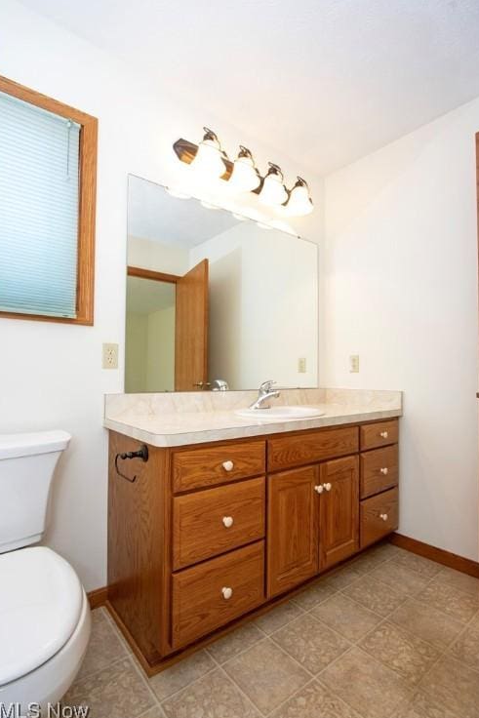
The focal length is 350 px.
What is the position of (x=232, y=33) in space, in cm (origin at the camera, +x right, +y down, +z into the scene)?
(-3, -131, 140)

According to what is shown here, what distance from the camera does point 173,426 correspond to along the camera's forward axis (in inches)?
46.7

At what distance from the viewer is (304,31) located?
4.54ft

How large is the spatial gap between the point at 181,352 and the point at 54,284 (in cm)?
61

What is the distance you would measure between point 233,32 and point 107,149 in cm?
69

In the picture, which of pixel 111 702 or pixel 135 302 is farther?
pixel 135 302

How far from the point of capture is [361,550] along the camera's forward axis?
1730 millimetres

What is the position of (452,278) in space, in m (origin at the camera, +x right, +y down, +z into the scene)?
(1.08, -0.41, 1.76)

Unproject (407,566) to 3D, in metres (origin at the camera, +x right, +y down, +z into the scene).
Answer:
(0.85, 1.05, 1.76)

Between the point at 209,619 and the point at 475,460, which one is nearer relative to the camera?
the point at 209,619

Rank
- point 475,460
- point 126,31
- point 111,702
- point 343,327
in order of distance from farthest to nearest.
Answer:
point 343,327 → point 475,460 → point 126,31 → point 111,702

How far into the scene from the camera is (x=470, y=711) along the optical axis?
1.00 m

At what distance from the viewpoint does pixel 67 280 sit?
4.57ft

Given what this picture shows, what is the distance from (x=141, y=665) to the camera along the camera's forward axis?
115 centimetres

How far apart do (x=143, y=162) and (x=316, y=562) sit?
6.28 ft

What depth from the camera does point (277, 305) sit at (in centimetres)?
215

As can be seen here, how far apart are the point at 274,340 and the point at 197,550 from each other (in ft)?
4.18

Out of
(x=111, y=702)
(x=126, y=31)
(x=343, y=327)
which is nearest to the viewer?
(x=111, y=702)

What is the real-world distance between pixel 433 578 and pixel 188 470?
4.58ft

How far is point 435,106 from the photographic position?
176cm

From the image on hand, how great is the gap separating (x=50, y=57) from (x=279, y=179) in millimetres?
1129

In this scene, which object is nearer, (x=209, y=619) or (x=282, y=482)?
(x=209, y=619)

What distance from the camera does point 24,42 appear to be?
1298 mm
